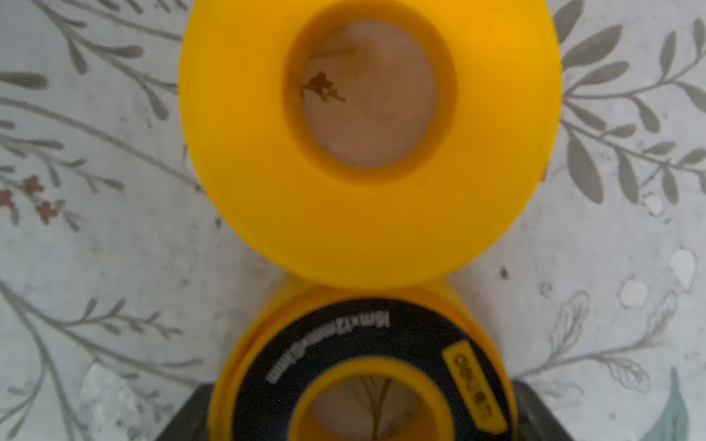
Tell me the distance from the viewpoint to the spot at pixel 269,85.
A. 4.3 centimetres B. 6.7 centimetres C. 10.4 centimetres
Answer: B.
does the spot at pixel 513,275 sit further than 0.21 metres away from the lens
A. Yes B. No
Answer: B.
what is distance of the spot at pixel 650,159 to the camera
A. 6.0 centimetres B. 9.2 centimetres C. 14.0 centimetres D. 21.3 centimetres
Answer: B.
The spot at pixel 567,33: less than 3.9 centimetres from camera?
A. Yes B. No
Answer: B.
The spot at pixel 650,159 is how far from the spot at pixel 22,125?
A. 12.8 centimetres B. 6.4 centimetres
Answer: A.
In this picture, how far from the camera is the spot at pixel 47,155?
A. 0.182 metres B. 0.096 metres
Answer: B.
